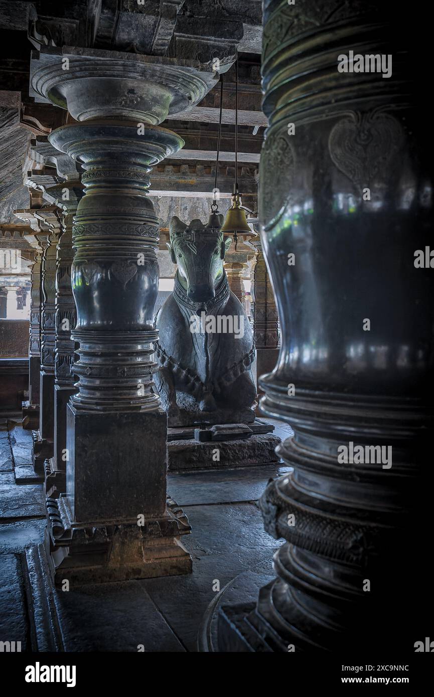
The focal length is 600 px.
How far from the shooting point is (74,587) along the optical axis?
9.88 feet

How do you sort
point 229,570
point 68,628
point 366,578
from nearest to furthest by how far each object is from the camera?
point 366,578, point 68,628, point 229,570

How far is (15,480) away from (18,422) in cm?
381

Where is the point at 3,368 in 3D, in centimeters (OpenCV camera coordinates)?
(-374, 36, 1052)

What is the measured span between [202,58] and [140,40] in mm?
355

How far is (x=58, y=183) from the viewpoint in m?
5.53

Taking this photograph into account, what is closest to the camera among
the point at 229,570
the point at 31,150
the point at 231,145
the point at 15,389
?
the point at 229,570

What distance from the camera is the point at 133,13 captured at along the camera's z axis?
9.01ft

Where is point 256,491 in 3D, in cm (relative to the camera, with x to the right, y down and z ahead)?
(32, 116, 491)

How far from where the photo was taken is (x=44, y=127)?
15.8 ft

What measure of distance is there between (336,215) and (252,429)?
17.0 feet

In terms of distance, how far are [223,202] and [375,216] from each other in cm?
1792

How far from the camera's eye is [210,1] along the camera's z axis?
3059 mm

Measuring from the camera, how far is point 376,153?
100cm

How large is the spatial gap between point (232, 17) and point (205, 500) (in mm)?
3280

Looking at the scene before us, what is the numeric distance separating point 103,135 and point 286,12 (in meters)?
2.24

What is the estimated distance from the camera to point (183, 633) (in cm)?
252

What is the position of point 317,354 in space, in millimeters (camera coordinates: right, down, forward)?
(184, 11, 1102)

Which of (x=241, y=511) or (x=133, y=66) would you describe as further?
(x=241, y=511)

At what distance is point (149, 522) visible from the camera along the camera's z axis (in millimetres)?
3275

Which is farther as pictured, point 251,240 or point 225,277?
point 251,240

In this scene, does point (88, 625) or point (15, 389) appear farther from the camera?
point (15, 389)
